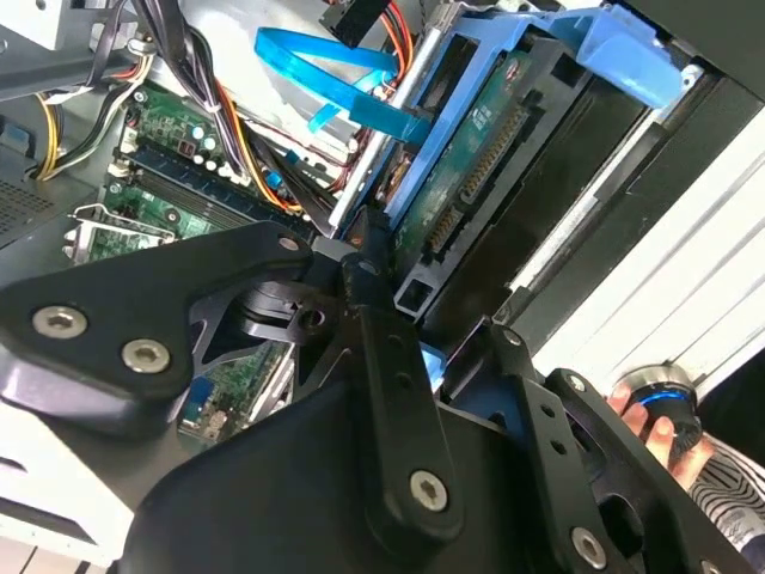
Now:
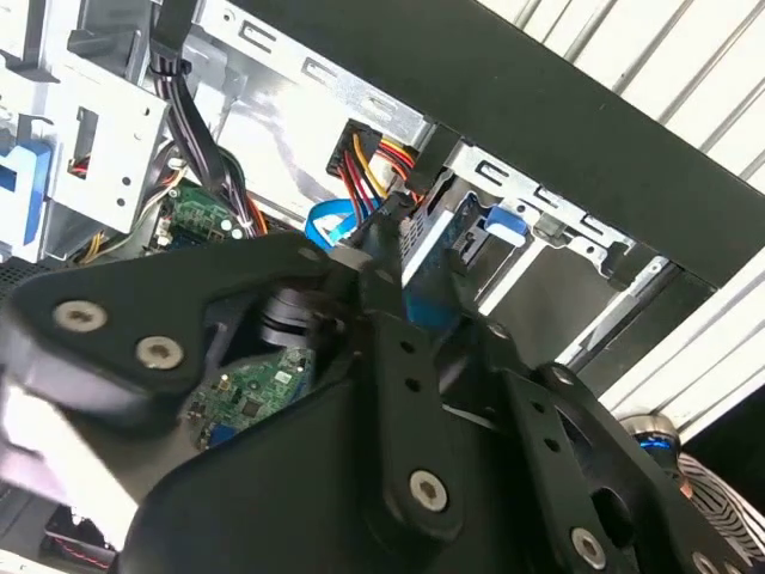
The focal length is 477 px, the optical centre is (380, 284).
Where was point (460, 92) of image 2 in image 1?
out of view
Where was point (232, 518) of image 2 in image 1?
on the gripper
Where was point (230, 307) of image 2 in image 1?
on the gripper
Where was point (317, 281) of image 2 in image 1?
on the gripper
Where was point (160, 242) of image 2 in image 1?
[124, 149]
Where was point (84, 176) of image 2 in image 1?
out of view
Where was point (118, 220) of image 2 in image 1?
[40, 30]
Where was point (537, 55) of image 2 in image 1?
out of view
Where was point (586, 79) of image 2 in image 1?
out of view
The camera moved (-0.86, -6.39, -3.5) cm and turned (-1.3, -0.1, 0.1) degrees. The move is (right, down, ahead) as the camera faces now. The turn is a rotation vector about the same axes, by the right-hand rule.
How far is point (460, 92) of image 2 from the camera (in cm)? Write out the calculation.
Same point in image 1: out of view, so can't triangulate
Depth ≈ 15.3 cm
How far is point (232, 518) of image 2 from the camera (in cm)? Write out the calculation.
Same point in image 1: it moves with the camera, so can't triangulate
Depth ≈ 5.6 cm
